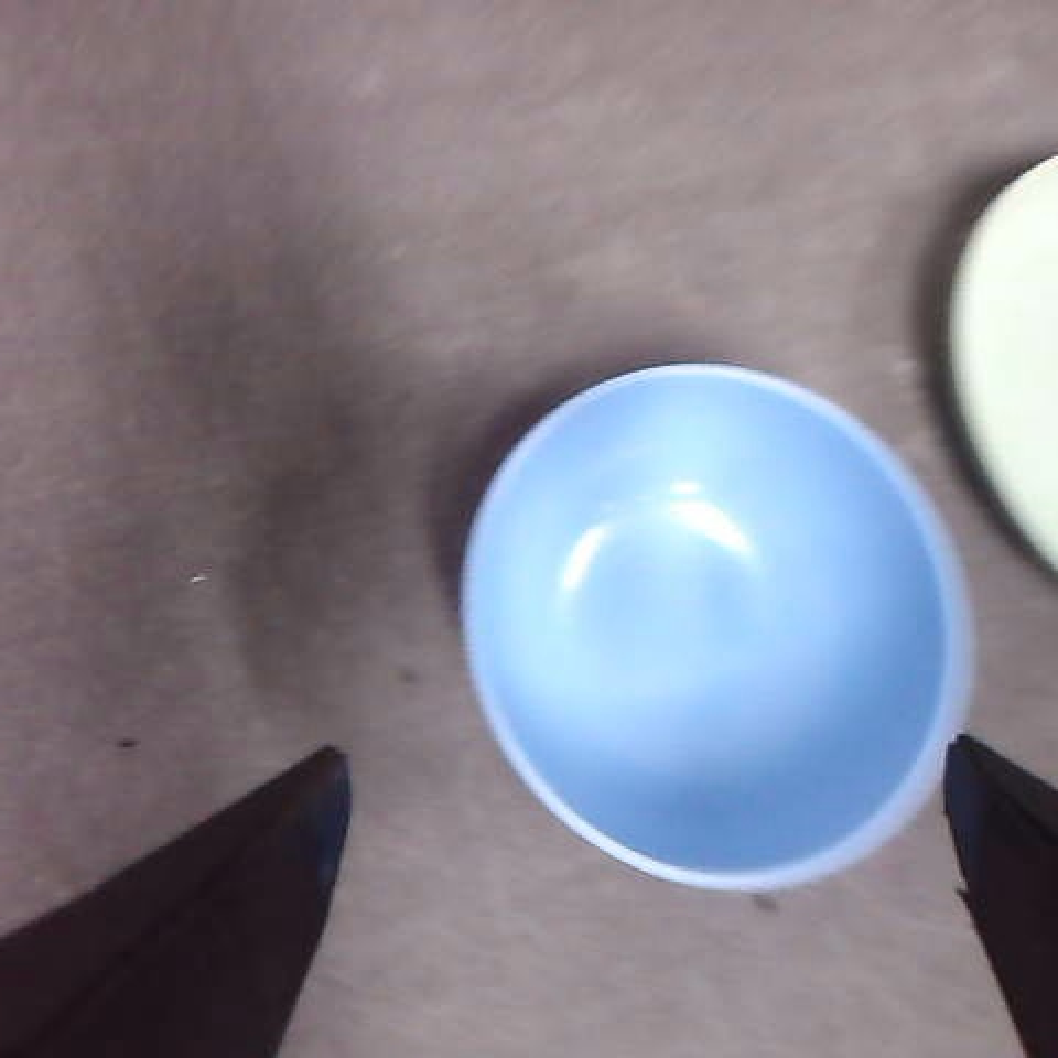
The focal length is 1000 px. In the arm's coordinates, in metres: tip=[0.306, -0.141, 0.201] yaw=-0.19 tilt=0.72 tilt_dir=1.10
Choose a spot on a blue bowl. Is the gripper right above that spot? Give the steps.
Blue bowl: at (715, 605)
Going straight down, the gripper lands at: (512, 830)
Gap right in the picture ≈ 0.060 m
Gap up in the picture ≈ 0.066 m
Picture right, in the arm's axes = (cos(yaw), sin(yaw)) = (cos(-0.19), sin(-0.19)) = (0.982, -0.189)
Picture up, in the arm's axes = (-sin(yaw), cos(yaw)) = (0.189, 0.982)
Move = gap right · picture right + gap up · picture up = 0.060 · (0.982, -0.189) + 0.066 · (0.189, 0.982) = (0.071, 0.053) m
Goal = tip + move = (0.306, -0.141) + (0.071, 0.053) = (0.377, -0.088) m
Distance to move = √(0.071² + 0.053²) = 0.089 m
Lined up (within 0.02 m)? 0.089 ≥ 0.02, so no
